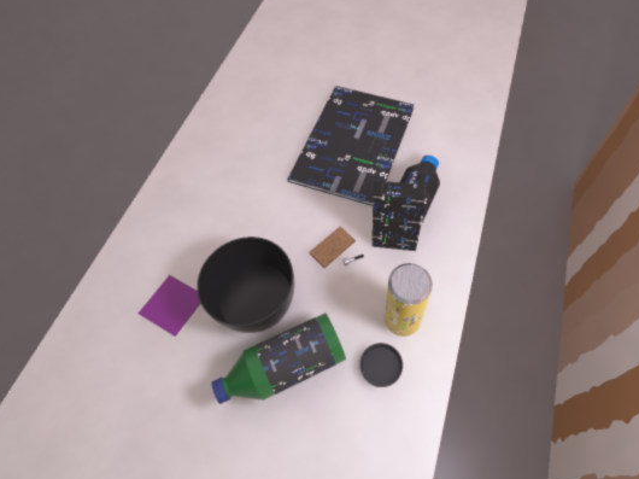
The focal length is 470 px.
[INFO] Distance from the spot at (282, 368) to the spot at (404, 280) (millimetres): 186
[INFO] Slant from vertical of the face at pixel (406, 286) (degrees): 90
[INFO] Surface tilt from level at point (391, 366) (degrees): 0
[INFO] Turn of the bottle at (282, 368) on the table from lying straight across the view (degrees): 24
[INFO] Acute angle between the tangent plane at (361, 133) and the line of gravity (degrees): 90
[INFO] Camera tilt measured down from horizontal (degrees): 61
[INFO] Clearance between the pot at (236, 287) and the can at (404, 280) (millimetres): 127
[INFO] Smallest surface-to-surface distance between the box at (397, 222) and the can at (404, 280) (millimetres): 83
